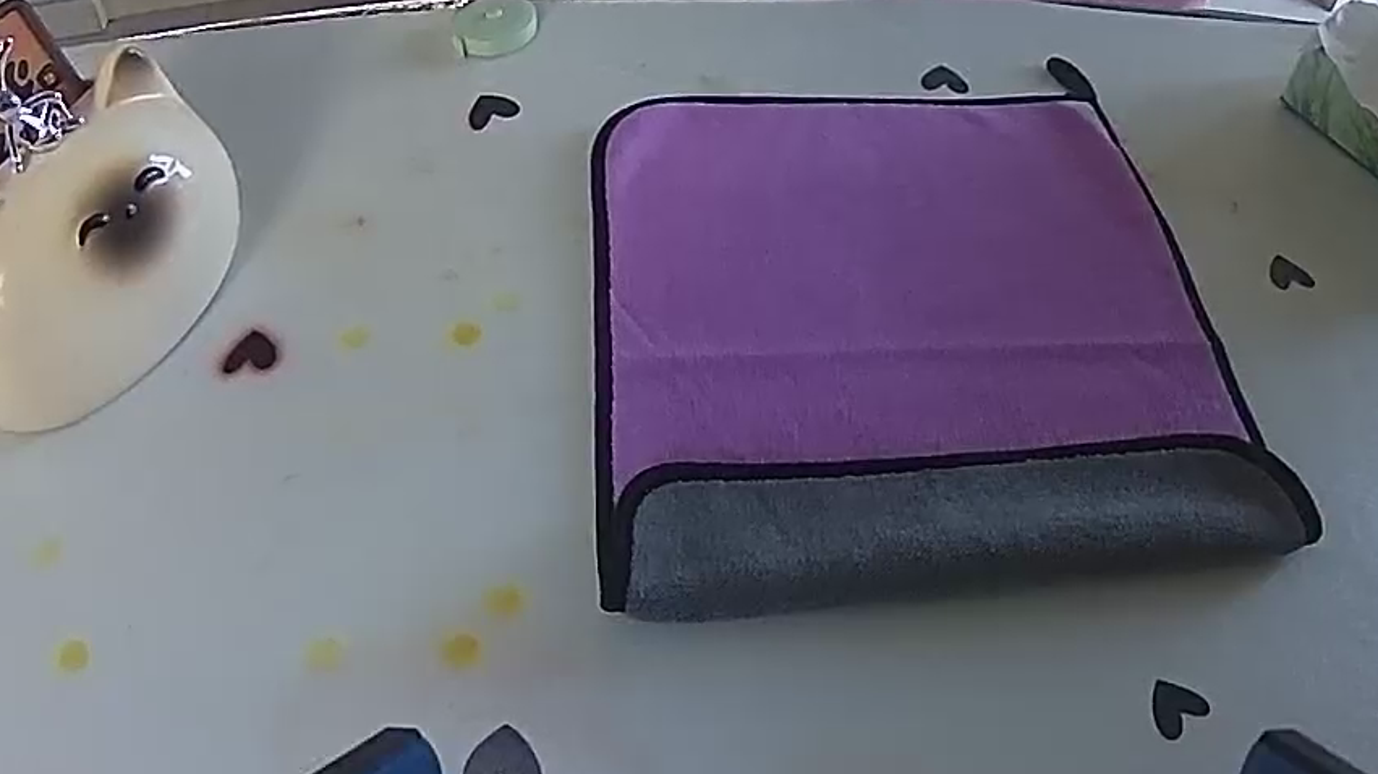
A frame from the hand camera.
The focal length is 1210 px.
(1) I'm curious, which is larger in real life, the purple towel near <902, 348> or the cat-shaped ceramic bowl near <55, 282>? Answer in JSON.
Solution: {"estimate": "purple towel"}
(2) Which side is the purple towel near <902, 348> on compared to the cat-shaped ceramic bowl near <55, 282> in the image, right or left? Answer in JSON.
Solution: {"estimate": "right"}
